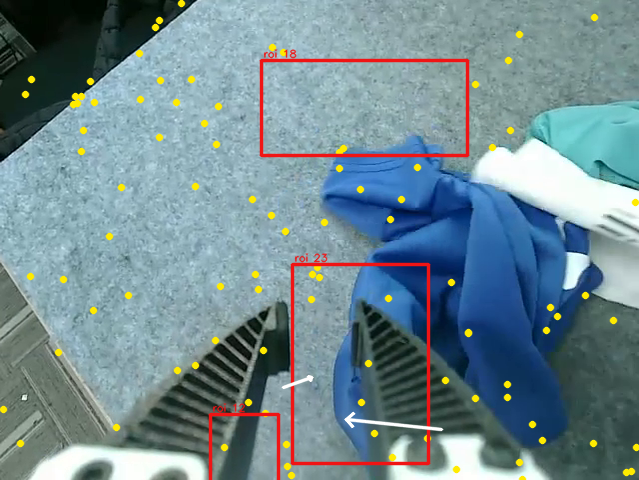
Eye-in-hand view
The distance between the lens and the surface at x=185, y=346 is 31.5 centimeters.
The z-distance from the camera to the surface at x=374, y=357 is 10.6 centimeters.
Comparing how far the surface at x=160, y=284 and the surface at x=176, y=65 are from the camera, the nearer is the surface at x=160, y=284.
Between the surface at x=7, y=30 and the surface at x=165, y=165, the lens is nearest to the surface at x=165, y=165.
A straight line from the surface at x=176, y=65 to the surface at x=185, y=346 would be 24.7 centimeters long.
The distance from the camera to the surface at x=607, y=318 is 28.5 centimeters.
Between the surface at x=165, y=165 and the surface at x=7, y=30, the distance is 101.9 centimeters.
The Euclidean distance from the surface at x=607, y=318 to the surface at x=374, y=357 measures 24.7 centimeters.
